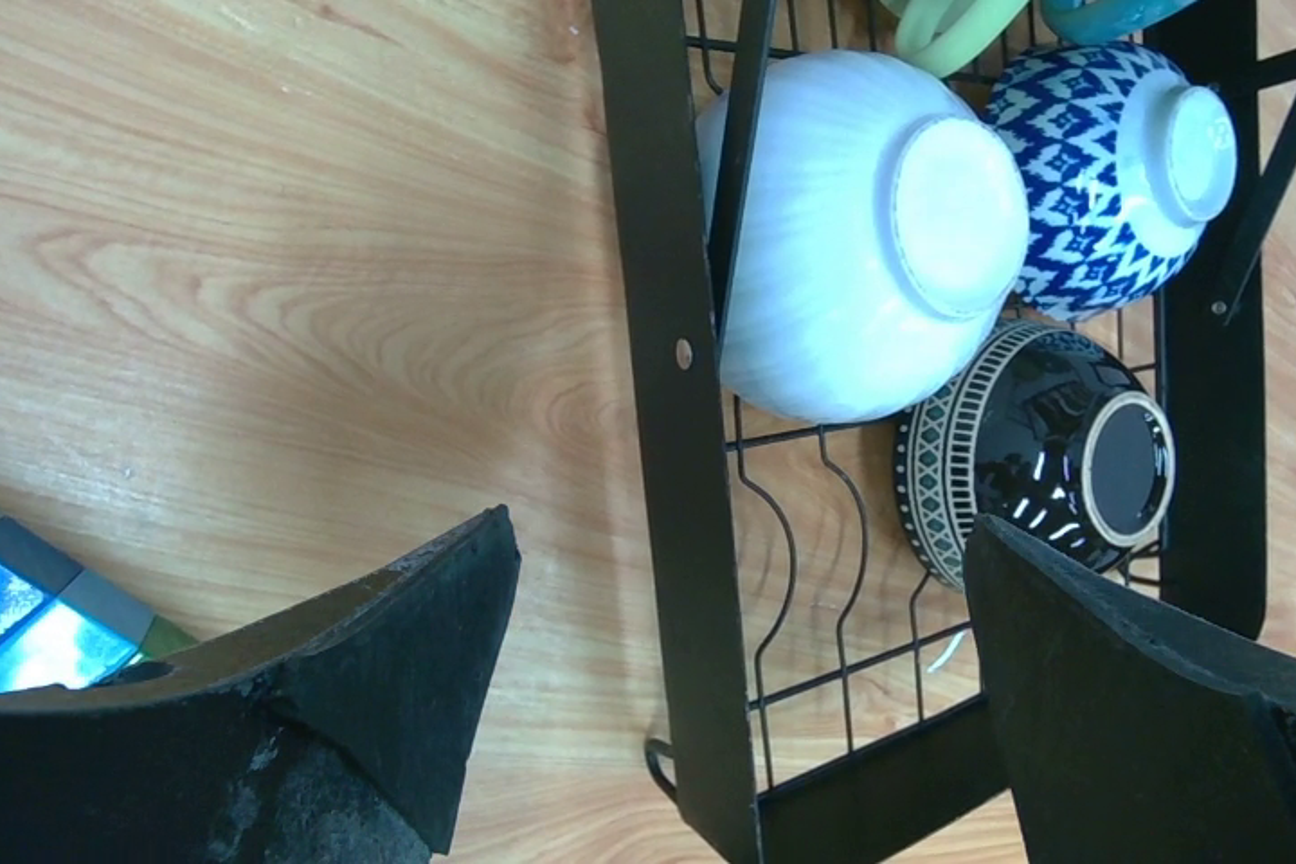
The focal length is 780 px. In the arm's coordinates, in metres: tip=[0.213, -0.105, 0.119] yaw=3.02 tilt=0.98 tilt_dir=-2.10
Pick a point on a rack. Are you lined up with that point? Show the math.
Rack: at (814, 720)
Going straight down, the gripper lands at: (555, 485)
Offset right in the picture ≈ 0.107 m
Offset up in the picture ≈ -0.097 m
Picture right, in the arm's axes = (cos(yaw), sin(yaw)) = (cos(3.02), sin(3.02)) = (-0.993, 0.121)
Picture up, in the arm's axes = (-sin(yaw), cos(yaw)) = (-0.121, -0.993)
Move = offset right · picture right + offset up · picture up = 0.107 · (-0.993, 0.121) + (-0.097) · (-0.121, -0.993) = (-0.095, 0.109) m
Target = tip + move = (0.213, -0.105) + (-0.095, 0.109) = (0.118, 0.004) m
Length of the move = √((-0.095)² + 0.109²) = 0.145 m
Lined up (within 0.02 m)? 0.145 ≥ 0.02, so no
